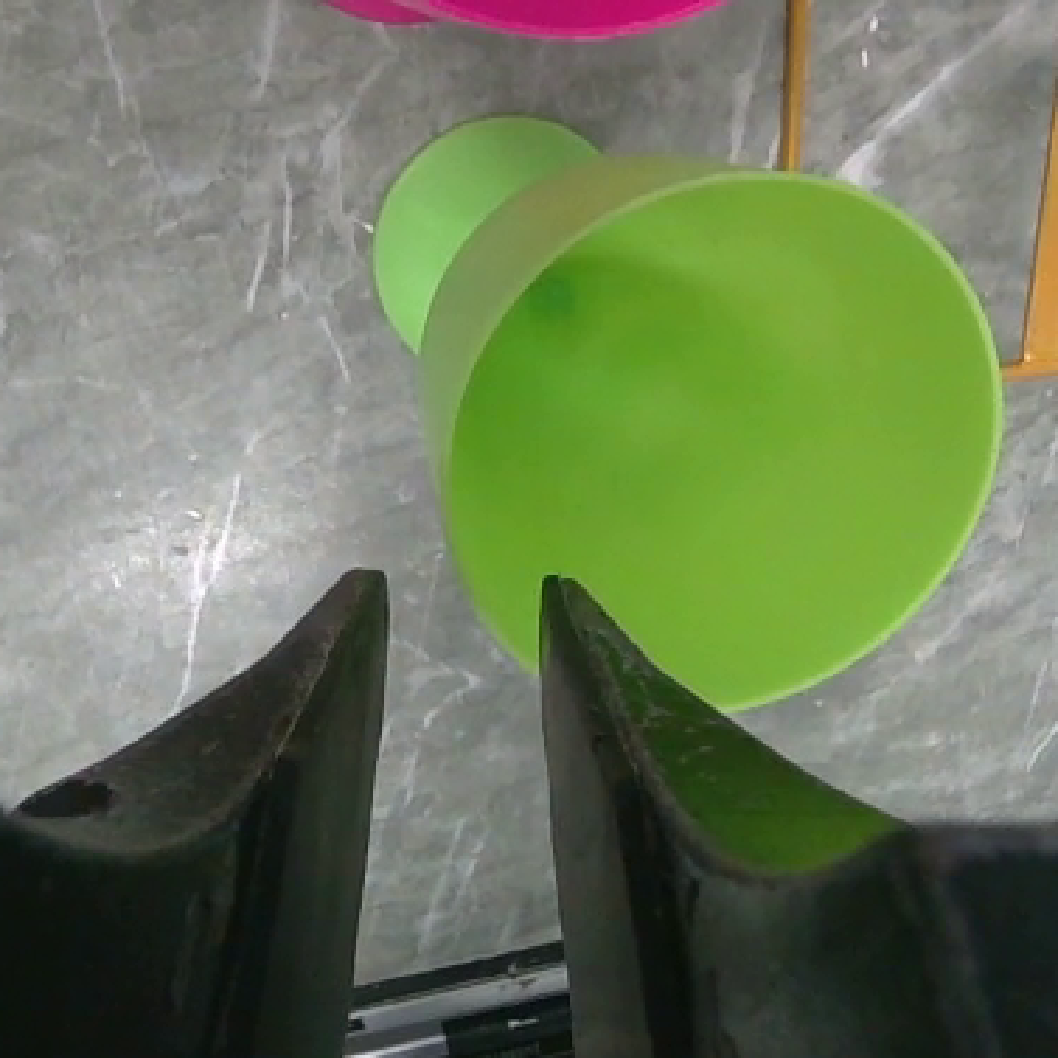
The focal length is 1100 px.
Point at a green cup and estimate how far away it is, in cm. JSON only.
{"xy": [714, 405], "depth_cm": 21.6}
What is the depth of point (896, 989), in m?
0.035
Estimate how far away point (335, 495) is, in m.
0.325
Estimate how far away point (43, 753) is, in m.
0.338
